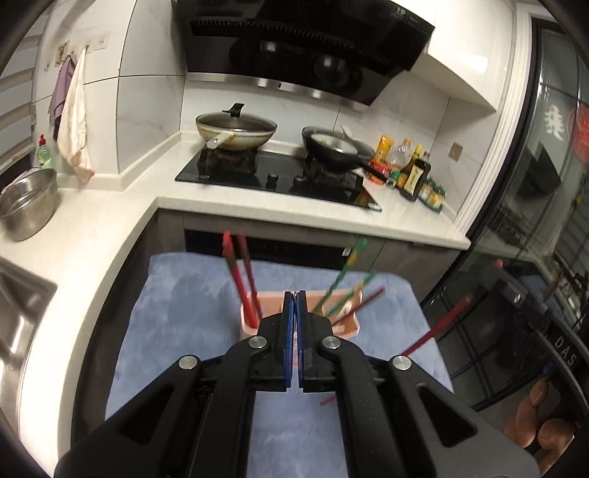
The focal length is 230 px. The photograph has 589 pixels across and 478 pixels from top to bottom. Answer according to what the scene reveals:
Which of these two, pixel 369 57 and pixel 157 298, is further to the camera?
pixel 369 57

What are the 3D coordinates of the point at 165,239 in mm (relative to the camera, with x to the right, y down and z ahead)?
(-445, 4, 690)

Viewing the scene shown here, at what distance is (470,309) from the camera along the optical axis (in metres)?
0.87

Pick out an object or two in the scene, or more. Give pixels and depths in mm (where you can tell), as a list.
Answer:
- L-shaped white counter [258, 199]: 682 mm
- black pan [335, 147]
- sink [18, 305]
- blue mat [191, 313]: 397 mm
- lidded wok [236, 132]: 679 mm
- pink utensil holder [346, 324]

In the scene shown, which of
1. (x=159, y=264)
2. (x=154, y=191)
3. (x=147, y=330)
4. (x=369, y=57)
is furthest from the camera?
(x=369, y=57)

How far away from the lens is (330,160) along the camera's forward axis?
0.83 metres

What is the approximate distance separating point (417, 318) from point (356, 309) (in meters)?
0.36

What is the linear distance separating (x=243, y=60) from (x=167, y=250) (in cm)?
83.6

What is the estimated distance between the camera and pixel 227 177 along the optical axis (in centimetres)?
74.0

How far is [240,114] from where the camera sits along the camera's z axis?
0.74 m

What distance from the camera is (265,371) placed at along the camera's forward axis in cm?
6.9

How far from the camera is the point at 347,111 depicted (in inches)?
40.13

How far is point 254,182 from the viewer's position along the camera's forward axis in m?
0.75

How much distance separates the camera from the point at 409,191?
3.359 ft

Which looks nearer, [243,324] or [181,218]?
[243,324]

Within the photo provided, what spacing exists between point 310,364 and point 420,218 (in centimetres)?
101.5

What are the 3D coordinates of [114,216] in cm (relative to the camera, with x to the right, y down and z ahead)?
(-47.7, -5.9, 45.7)

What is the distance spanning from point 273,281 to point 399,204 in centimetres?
74.5
